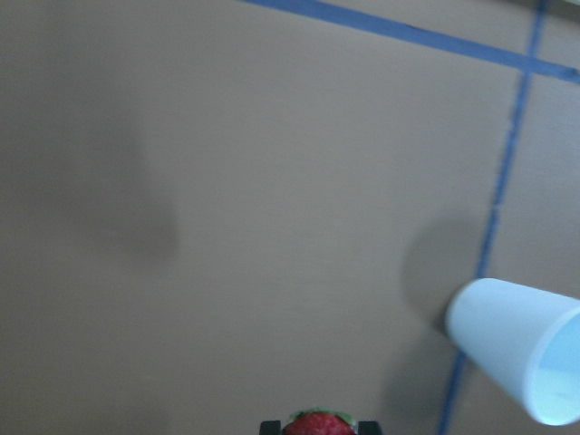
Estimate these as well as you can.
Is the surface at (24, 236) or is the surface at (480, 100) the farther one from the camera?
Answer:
The surface at (480, 100)
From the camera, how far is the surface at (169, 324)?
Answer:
9.6in
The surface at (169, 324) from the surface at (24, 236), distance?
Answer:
3.5in
